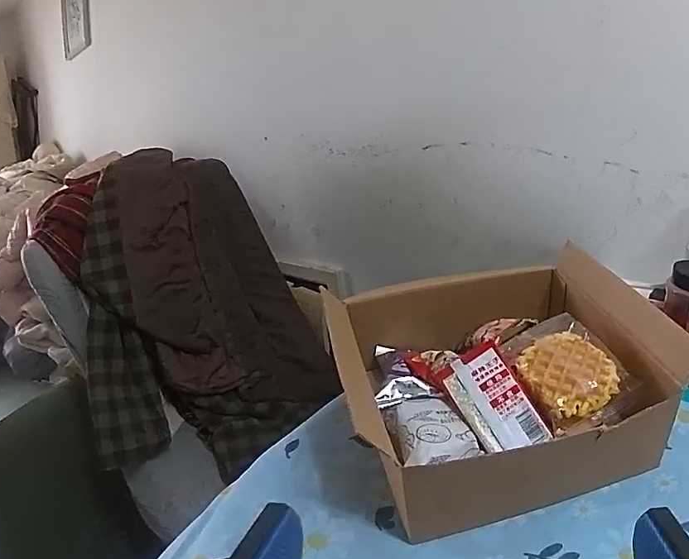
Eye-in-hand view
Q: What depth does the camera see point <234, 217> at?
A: About 97.1 cm.
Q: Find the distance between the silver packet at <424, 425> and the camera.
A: About 38.6 cm.
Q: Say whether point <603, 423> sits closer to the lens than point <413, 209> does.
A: Yes.
